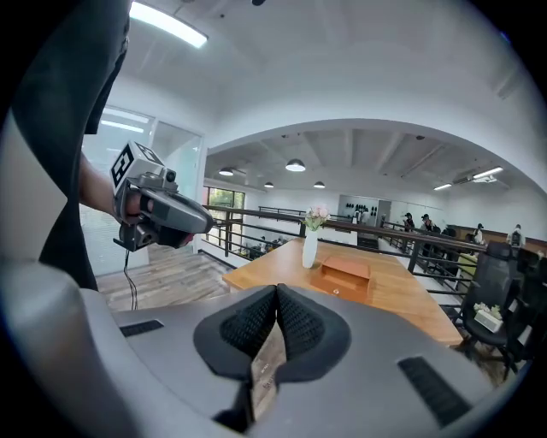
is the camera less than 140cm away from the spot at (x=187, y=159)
No.
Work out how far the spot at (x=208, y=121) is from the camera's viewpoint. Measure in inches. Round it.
90
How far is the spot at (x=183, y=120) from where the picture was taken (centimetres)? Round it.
185
